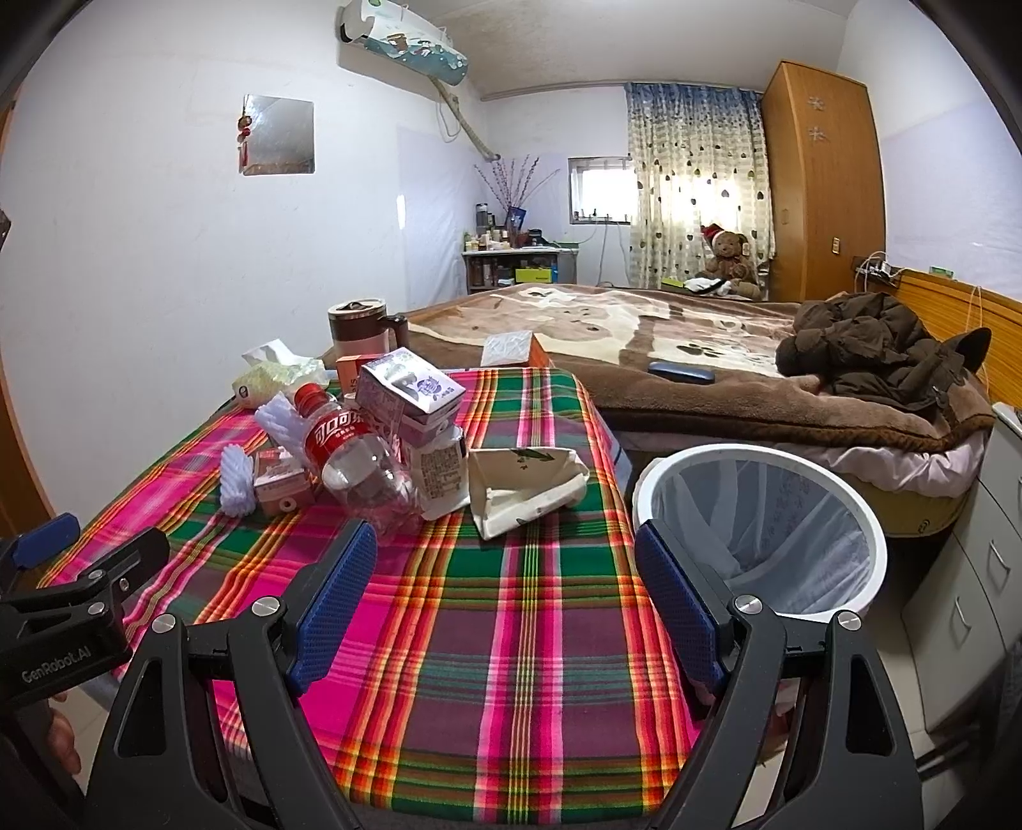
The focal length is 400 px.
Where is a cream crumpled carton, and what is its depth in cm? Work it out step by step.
Pixel: (524, 489)
Edge pixels: (470, 495), (586, 488)
Apparent size = √((586 - 470)² + (495 - 488)²) = 116 px
Physical size ≈ 9.1 cm
Depth = focal length · physical size / apparent size = 400 · 9.1 / 116 = 31.4 cm
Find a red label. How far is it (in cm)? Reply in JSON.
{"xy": [338, 430], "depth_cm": 27.1}
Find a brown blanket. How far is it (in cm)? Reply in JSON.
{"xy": [703, 345], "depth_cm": 97.7}
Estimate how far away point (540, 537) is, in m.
0.277
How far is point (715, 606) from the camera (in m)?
0.068
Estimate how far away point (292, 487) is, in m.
0.299
